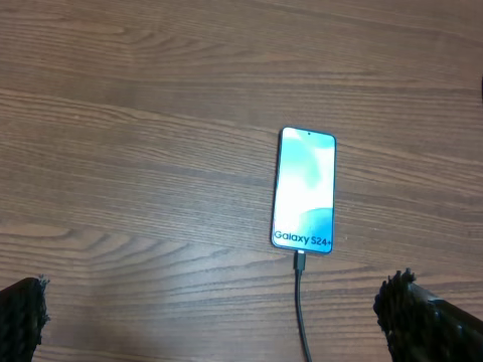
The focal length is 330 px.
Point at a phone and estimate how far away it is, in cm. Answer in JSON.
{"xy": [304, 196], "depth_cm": 40.9}
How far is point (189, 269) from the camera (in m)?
0.375
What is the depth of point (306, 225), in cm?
39.8
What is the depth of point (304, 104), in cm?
45.4
